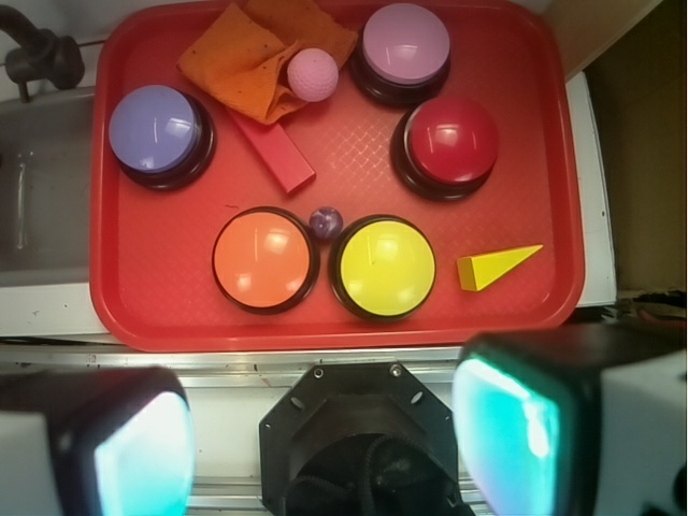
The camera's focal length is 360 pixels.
1. Let me know the depth of the spot at pixel [260, 360]. Report lengths in cm. Digits only.
28.7
2. Work out how far the spot at pixel [475, 147] is from the camera's viewpoint. Report lengths in cm. Digits only.
26.8
3. What's the camera depth reading for the spot at pixel [423, 88]? Report lengths in cm. Digits only.
28.5
4. What depth would a depth sensor at the camera report for the spot at pixel [254, 370]? Report lengths in cm. Digits only.
28.6
5. Tell me the distance from the viewpoint to the spot at pixel [506, 297]. Report lengths in cm. Digits only.
29.7
6. I need to know if the spot at pixel [220, 140] is closer than 40 cm to the camera. (yes/no)
Yes
7. how far is the spot at pixel [220, 140] from the spot at pixel [423, 88] in real life
Report lengths in cm. Digits only.
17.4
8. What distance is the spot at pixel [157, 253] from the camera at? Report lengths in cm. Digits only.
29.2
